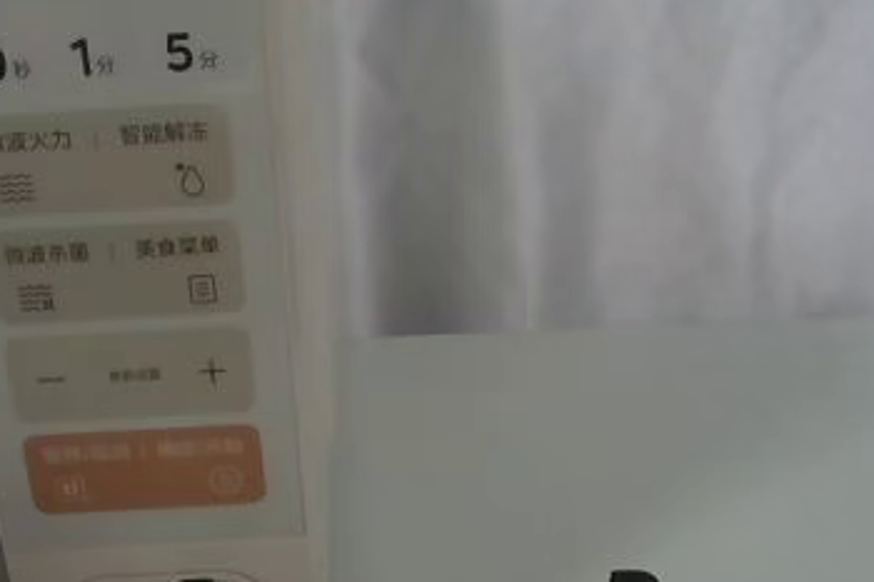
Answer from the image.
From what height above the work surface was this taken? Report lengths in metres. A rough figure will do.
The camera is at 0.22 metres.
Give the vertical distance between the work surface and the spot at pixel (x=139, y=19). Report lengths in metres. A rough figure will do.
It's 0.20 metres up.
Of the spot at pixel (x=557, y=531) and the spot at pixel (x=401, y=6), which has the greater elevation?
The spot at pixel (x=401, y=6) is higher.
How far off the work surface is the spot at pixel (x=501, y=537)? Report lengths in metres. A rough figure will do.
Its height is 0.00 metres.
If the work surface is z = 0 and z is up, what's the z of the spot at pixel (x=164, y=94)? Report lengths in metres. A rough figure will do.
It's 0.18 metres up.
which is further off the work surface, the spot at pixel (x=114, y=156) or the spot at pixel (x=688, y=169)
The spot at pixel (x=114, y=156) is higher.
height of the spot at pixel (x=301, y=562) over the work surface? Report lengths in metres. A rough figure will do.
It's 0.06 metres up.
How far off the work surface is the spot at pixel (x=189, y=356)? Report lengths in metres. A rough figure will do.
Its height is 0.12 metres.
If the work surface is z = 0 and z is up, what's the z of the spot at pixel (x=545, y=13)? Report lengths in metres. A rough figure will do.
Its height is 0.15 metres.
